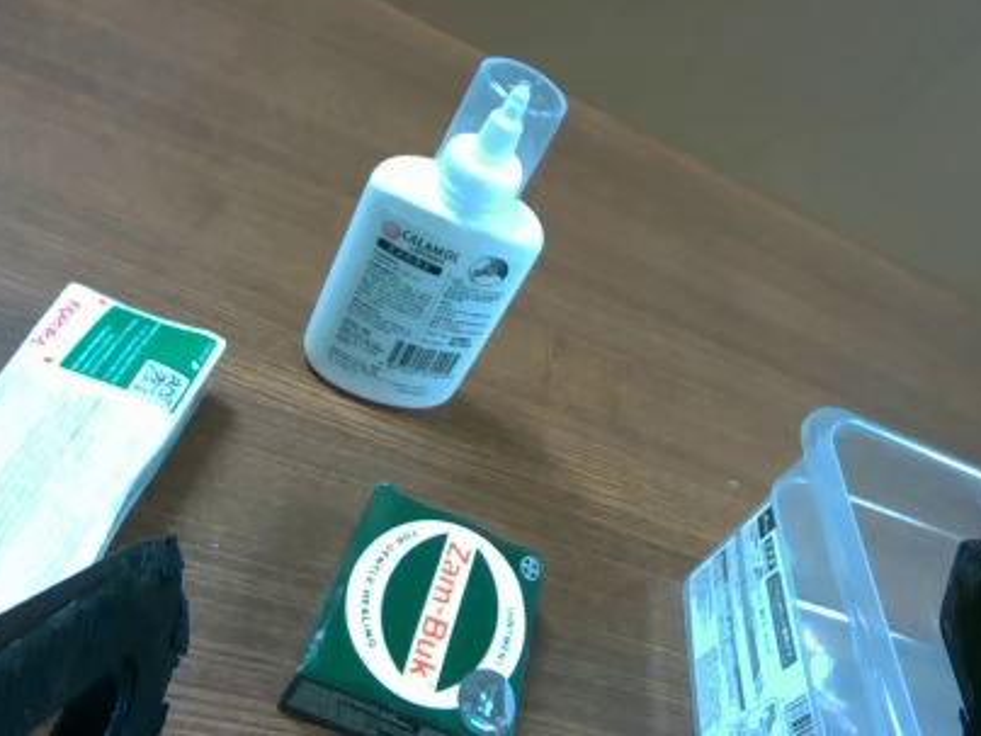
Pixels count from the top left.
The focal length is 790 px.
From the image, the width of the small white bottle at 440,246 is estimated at 2.4 inches.
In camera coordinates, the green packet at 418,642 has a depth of 8.7 inches.
